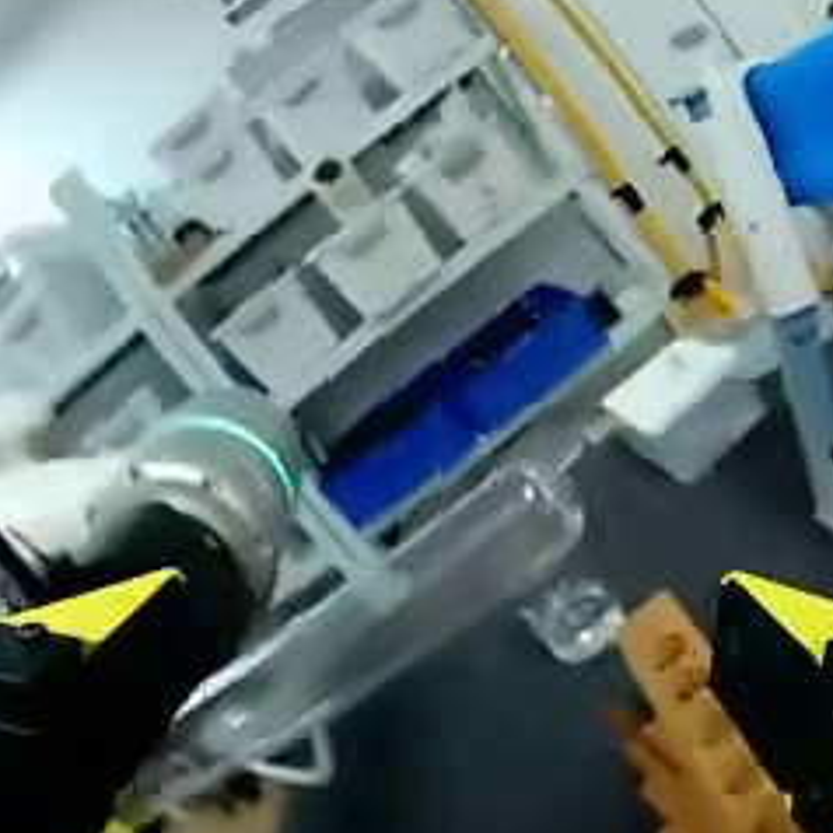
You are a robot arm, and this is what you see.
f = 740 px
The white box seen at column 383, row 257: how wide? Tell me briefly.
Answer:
Maybe 0.24 m.
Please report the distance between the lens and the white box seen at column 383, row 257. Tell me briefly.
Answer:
1.82 m or so.
